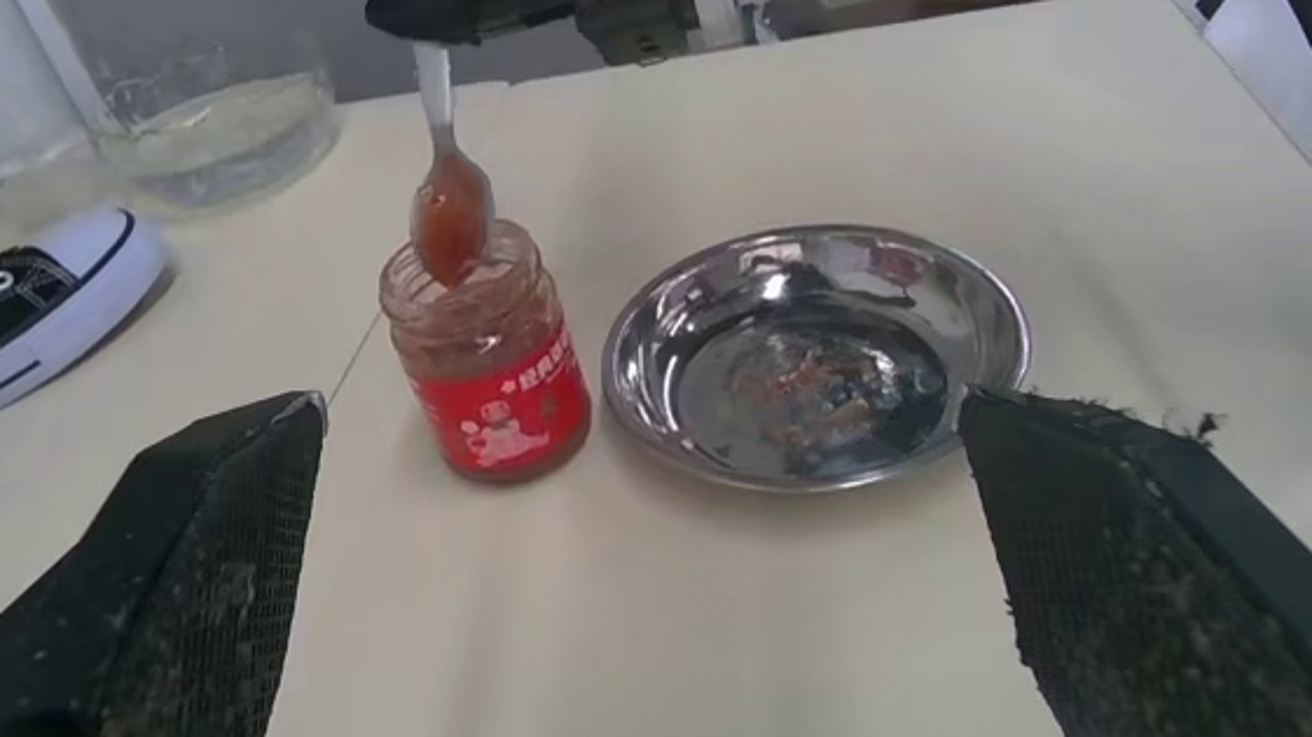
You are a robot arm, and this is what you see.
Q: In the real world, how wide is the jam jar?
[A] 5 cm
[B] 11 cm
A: [A] 5 cm
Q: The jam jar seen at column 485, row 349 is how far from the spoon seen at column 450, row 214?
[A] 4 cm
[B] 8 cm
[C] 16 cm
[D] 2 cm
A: [A] 4 cm
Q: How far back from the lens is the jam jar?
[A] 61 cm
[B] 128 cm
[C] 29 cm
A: [C] 29 cm
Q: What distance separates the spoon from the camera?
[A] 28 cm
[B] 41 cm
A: [A] 28 cm
